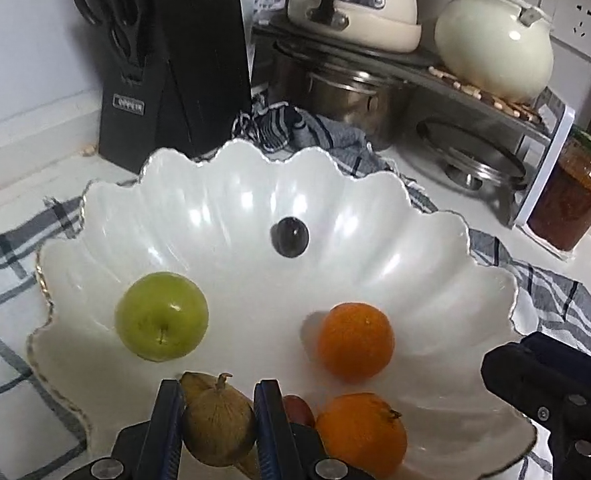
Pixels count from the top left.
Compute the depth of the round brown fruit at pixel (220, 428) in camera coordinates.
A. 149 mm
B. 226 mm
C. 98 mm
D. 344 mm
C
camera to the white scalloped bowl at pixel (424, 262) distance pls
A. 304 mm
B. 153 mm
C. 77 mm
A
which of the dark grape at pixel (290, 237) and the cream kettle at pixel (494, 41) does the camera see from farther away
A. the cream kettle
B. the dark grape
A
